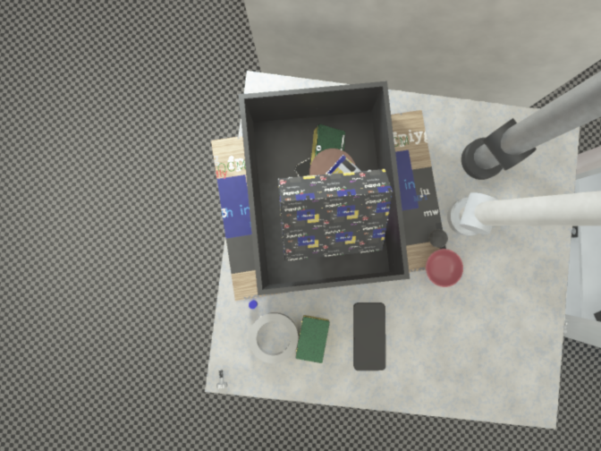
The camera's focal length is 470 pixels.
(1) How far away does the bowl near (444, 268) sit from the point where this was shot? [centimetres] Digits only.
Solution: 108.0
(2) What's the depth to the point at (78, 348)? [centimetres] Digits only.
Solution: 199.1
(3) How far does the box near (334, 213) lie from the point of view of this shot? [centimetres] Digits only.
Solution: 84.6
(4) distance from camera to the point at (237, 13)? [centimetres] Digits only.
Solution: 207.8
(5) Which one is more in the foreground, the point at (469, 148) or the point at (363, 278)?
Solution: point at (363, 278)
(6) Are the camera and the phone near (369, 336) separated by more than 50 cm?
Solution: Yes
